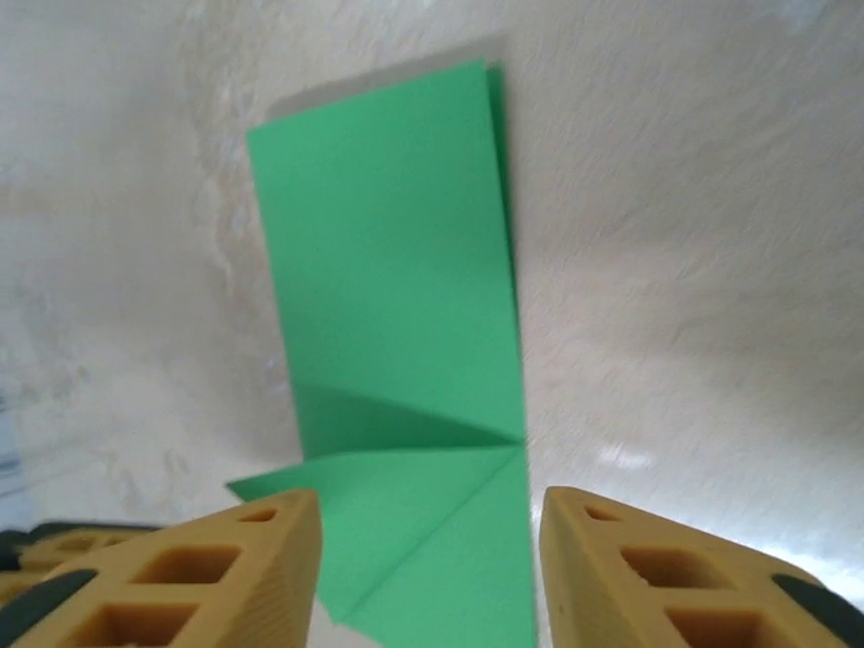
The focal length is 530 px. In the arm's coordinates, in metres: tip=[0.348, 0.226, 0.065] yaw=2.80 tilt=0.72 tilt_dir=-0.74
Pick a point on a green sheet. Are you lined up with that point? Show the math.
Green sheet: at (382, 192)
Spot straight below the gripper: (569, 418)
Gap right in the picture ≈ -0.063 m
Gap up in the picture ≈ 0.057 m
Picture right, in the arm's axes = (cos(yaw), sin(yaw)) = (cos(2.80), sin(2.80)) = (-0.942, 0.335)
Picture up, in the arm's axes = (-sin(yaw), cos(yaw)) = (-0.335, -0.942)
Move = gap right * picture right + gap up * picture up = -0.063 * (-0.942, 0.335) + 0.057 * (-0.335, -0.942) = (0.040, -0.075) m
Target = tip + move = (0.348, 0.226) + (0.040, -0.075) = (0.388, 0.151) m
Length of the move = sqrt(0.040^2 + (-0.075)^2) = 0.085 m
Lined up (within 0.02 m)? 0.085 >= 0.02, so no
